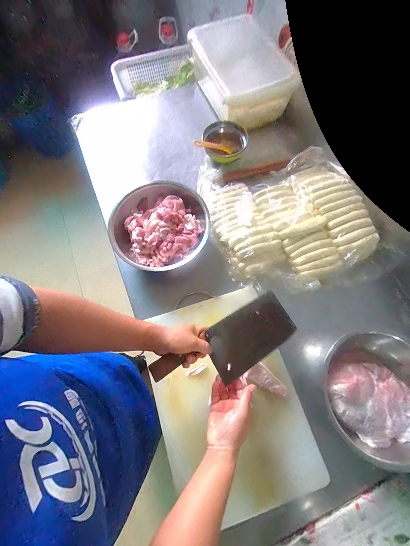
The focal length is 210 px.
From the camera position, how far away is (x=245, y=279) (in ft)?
1.90

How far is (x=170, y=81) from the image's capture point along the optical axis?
1103mm

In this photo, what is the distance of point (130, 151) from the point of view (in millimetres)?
1049

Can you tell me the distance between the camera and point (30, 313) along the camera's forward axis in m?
0.24

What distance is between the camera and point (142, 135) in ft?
3.23

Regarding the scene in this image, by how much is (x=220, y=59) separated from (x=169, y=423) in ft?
3.63

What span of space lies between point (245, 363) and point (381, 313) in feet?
1.35

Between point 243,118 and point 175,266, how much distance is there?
0.55 metres

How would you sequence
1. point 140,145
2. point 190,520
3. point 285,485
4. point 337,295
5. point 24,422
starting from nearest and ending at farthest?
point 24,422
point 190,520
point 285,485
point 337,295
point 140,145

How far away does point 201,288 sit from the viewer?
60.0 cm

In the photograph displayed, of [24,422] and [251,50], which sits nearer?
[24,422]

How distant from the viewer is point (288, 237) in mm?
583

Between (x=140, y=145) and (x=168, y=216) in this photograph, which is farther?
(x=140, y=145)

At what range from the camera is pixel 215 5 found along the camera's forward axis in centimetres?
110.3

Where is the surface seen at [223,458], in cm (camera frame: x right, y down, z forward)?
(2.8, 28.4, 32.3)

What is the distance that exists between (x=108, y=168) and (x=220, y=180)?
0.72 metres

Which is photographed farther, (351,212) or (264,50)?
(264,50)

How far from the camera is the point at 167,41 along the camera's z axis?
1.42 meters

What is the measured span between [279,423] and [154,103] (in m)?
1.19

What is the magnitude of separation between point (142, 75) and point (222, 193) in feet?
3.35

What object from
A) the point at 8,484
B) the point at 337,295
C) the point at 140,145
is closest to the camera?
the point at 8,484

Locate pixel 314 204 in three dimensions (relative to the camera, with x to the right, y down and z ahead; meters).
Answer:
(0.313, -0.198, 0.607)

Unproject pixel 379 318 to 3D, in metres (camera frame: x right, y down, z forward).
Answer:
(0.456, 0.119, 0.554)
